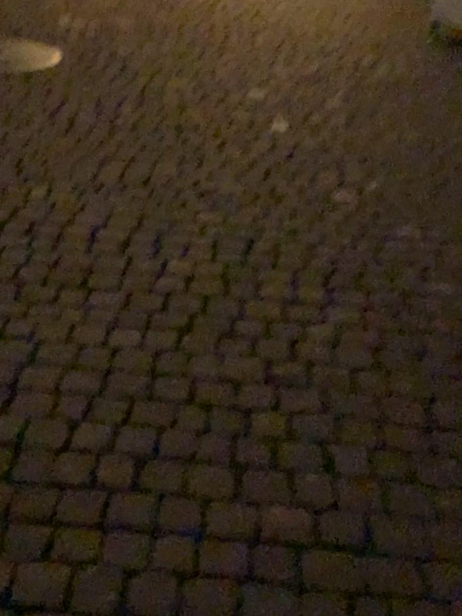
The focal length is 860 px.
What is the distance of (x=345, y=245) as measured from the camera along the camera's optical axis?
2.98 meters

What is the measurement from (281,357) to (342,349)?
178 mm

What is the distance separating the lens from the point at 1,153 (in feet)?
11.7

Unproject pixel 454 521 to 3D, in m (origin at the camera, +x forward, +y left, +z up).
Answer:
(1.83, -0.46, -0.44)

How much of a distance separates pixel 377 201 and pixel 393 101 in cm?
116

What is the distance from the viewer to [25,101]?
4229 mm

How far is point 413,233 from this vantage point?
3.11 meters

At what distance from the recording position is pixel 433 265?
2876 millimetres

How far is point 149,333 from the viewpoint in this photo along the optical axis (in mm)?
2373

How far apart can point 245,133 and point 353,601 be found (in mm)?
2676

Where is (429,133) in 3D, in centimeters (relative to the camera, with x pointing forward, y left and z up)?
(408, -94, 83)

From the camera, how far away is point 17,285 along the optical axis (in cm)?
256

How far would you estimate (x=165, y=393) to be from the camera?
2132 millimetres

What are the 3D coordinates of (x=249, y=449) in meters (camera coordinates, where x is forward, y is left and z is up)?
(1.97, -0.04, -0.32)

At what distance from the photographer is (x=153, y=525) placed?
1734mm

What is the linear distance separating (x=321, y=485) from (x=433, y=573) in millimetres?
316

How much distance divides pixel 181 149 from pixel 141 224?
85 centimetres
